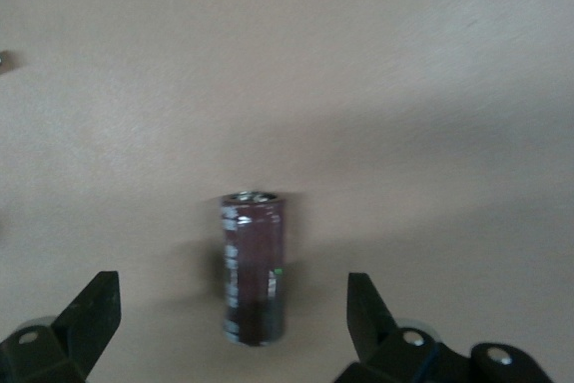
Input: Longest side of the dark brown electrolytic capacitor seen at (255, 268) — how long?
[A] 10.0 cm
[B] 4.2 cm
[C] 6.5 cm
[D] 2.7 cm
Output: [C]
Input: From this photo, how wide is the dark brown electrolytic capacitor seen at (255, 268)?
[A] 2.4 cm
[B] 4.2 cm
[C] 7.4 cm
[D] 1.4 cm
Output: [A]
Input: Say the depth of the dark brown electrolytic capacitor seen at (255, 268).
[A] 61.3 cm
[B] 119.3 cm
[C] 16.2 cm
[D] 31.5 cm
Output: [C]
